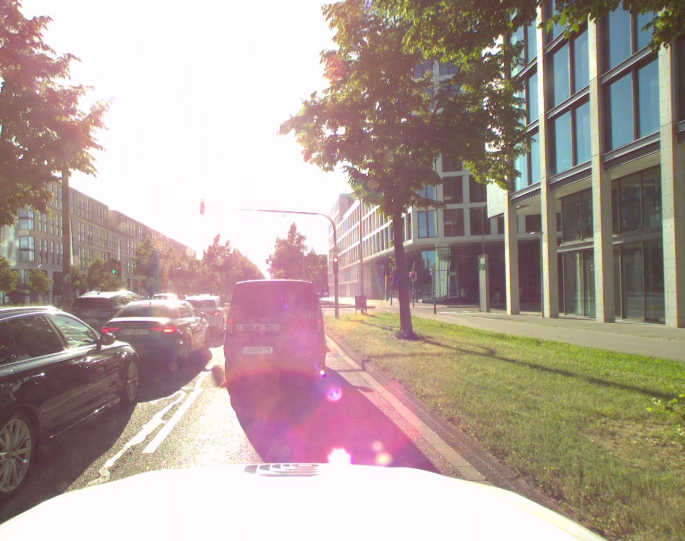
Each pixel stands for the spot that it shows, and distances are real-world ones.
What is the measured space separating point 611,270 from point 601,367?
15456 millimetres

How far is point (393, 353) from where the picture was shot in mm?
10264

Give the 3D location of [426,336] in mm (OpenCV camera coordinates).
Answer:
(2576, 2113, 15204)

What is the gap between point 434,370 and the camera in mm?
8120

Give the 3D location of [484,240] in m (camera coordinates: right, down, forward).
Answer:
(14.32, -2.96, 50.63)

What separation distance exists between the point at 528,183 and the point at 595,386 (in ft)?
77.7

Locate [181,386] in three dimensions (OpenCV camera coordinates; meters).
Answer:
(-2.66, 1.89, 7.18)

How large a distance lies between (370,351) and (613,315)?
16.0 meters

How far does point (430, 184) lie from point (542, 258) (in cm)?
1495

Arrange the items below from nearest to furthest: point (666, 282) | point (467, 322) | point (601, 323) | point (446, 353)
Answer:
1. point (446, 353)
2. point (666, 282)
3. point (601, 323)
4. point (467, 322)

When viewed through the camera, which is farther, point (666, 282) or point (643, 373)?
point (666, 282)

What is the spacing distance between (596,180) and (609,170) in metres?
0.62

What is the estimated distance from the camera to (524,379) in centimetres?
757

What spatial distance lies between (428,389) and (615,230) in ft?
63.8

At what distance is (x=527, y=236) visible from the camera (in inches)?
1970

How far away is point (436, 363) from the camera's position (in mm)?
8938

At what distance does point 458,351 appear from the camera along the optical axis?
35.9 feet

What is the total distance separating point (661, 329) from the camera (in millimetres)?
17574

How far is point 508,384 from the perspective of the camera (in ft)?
23.8

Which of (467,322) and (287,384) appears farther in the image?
(467,322)

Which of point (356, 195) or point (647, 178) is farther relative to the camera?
point (647, 178)

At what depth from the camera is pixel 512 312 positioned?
100.0 ft

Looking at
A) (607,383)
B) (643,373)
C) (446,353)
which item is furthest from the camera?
(446,353)
